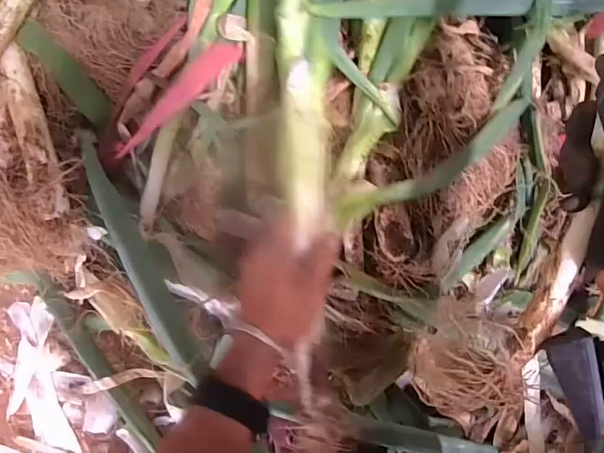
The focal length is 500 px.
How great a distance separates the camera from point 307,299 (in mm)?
387

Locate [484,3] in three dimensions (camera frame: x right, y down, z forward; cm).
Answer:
(19.1, -23.9, 46.4)

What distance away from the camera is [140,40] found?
504mm

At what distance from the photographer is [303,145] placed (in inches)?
16.39

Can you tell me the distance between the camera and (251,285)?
1.284ft

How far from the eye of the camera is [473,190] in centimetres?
50.9

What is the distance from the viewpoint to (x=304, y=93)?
1.341 ft

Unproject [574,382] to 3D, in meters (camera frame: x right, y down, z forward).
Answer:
(0.170, 0.092, 0.265)

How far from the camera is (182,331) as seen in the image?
0.462 metres

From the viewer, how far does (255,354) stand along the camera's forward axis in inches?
14.05

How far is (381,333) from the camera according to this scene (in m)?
0.547

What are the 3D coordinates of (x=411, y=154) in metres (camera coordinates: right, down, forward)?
(0.109, -0.073, 0.488)
